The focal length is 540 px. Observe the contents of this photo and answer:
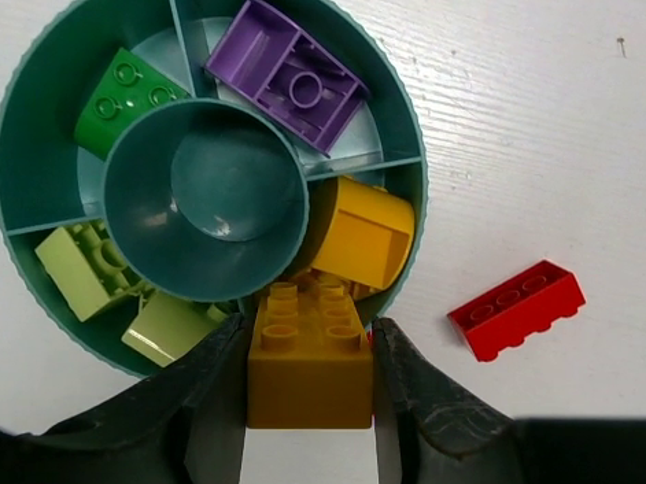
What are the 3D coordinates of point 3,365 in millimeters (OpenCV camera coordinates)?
(-174, 67, 291)

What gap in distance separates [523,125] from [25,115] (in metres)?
0.231

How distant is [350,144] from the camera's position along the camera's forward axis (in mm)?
253

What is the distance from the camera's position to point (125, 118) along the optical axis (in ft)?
0.741

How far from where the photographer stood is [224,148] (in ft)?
0.819

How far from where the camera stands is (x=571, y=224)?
0.297 metres

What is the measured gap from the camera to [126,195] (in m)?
0.180

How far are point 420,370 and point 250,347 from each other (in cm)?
5.0

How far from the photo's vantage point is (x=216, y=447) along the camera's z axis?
9.7cm

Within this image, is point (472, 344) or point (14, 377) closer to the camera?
point (472, 344)

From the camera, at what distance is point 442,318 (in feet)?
0.992

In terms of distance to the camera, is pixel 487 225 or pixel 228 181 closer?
pixel 228 181

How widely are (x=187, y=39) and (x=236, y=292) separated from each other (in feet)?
0.286

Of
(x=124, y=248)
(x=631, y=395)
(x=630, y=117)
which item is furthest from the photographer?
(x=631, y=395)

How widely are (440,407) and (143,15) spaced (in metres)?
0.189

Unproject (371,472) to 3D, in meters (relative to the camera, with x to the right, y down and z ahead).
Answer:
(0.029, 0.139, 0.318)

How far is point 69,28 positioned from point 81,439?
16.0 centimetres

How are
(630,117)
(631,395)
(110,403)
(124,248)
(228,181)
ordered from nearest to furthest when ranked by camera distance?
(110,403) < (124,248) < (228,181) < (630,117) < (631,395)

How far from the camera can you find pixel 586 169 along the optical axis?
29.1cm

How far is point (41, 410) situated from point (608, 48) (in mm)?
363

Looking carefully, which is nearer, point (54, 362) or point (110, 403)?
point (110, 403)

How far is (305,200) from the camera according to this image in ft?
0.546

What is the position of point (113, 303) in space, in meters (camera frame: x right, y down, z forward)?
(-0.077, 0.023, 0.197)
